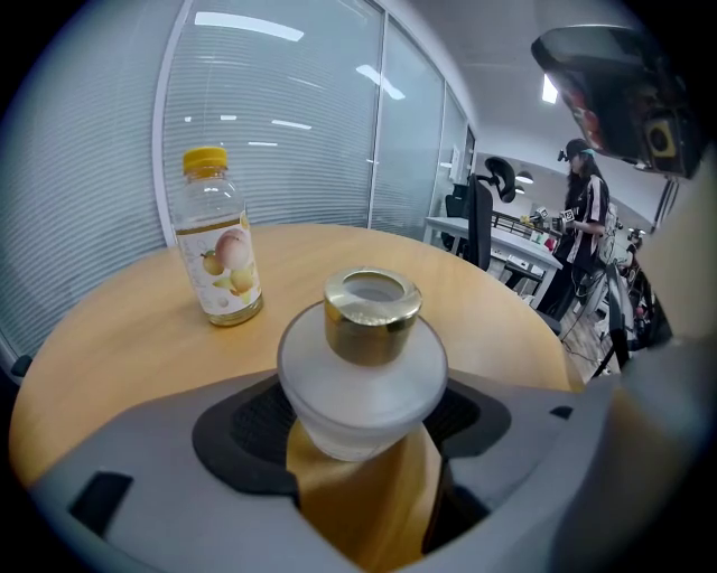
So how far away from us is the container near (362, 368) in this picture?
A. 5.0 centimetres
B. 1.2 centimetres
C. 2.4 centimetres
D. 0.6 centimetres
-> A
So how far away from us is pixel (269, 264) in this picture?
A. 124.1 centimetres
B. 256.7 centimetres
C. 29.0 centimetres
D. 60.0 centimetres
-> C
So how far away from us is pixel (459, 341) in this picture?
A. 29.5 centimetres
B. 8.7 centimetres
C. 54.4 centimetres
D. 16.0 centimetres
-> D
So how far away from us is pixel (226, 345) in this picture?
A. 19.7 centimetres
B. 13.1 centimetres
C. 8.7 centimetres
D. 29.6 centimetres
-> B
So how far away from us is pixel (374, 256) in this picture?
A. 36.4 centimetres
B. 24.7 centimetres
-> A
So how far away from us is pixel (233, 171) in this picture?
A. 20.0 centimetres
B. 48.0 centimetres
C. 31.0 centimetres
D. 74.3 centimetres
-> B
